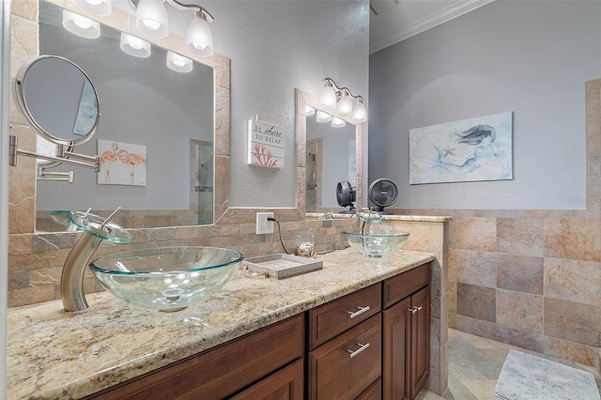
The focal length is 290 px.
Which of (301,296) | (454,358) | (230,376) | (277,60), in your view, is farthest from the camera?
(454,358)

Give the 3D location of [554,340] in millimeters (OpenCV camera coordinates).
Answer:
(2034, 1124, 2301)

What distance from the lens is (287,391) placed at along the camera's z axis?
2.98ft

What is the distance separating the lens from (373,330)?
51.4 inches

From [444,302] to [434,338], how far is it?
0.24m

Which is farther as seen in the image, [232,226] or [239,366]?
[232,226]

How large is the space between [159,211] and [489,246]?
2.74 m

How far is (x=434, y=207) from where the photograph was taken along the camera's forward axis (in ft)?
9.62

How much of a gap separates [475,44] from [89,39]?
3093 mm

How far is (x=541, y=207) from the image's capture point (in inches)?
93.3

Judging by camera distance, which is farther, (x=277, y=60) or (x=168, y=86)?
(x=277, y=60)

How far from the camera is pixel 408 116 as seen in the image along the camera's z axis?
315 cm

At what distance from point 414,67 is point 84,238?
333 centimetres

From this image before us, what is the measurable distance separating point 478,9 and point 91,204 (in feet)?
11.4

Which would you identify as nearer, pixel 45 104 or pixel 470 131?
pixel 45 104

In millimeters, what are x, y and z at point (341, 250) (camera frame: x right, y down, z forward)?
(296, 364, 2080)

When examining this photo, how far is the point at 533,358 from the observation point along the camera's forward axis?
2.27 m

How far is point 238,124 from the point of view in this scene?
1.52m

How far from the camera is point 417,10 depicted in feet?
9.30

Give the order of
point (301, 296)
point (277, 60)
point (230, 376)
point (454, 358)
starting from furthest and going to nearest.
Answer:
point (454, 358) > point (277, 60) > point (301, 296) > point (230, 376)

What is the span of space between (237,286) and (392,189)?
5.05ft

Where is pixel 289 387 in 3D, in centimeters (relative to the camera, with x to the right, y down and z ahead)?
(-3, 60, 91)

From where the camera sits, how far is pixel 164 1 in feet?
4.06
